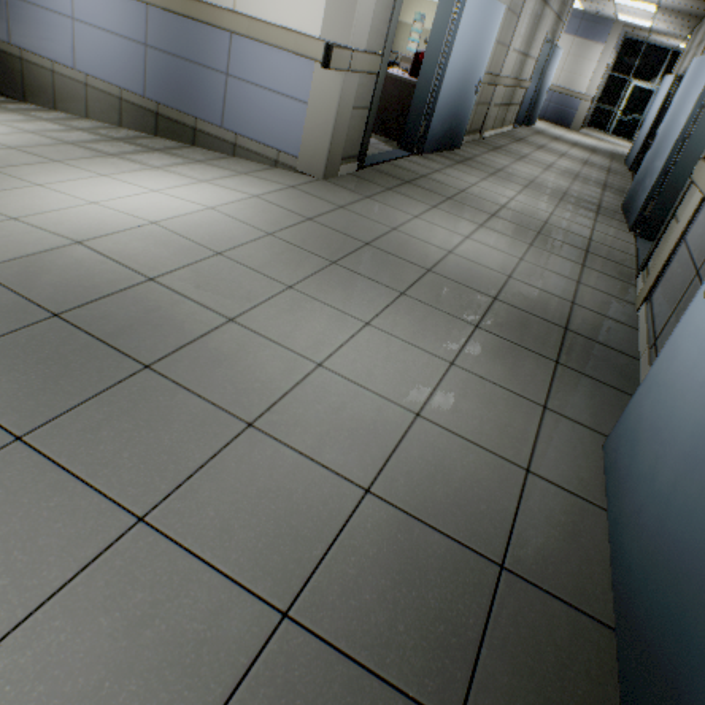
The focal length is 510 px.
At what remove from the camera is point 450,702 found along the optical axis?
134 cm

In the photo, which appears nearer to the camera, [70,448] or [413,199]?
[70,448]

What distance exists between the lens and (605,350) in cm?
312

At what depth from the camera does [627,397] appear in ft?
8.89

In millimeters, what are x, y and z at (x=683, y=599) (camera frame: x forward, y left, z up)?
(1252, -820, -603)

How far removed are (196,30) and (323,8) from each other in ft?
4.56

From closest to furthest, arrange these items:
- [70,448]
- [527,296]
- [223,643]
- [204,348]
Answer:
[223,643], [70,448], [204,348], [527,296]

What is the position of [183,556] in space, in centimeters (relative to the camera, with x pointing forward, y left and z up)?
(151, 46, -55)

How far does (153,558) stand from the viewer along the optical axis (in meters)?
1.49

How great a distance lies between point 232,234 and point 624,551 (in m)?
2.71

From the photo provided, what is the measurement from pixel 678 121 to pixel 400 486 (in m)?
5.92

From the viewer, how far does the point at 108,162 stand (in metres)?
4.22

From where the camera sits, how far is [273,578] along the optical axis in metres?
1.51

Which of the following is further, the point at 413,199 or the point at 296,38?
the point at 413,199

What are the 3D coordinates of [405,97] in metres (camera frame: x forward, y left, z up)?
(6.47, -0.72, 3.42)

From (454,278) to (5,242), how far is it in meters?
2.60

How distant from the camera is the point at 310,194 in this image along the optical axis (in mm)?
4265

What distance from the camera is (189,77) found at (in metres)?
4.91

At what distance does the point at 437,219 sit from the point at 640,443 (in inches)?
122

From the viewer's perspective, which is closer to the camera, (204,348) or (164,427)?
(164,427)

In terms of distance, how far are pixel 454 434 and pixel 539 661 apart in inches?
34.3

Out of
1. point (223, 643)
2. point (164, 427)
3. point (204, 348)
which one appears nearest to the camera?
point (223, 643)

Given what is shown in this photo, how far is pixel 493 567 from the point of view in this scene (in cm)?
168
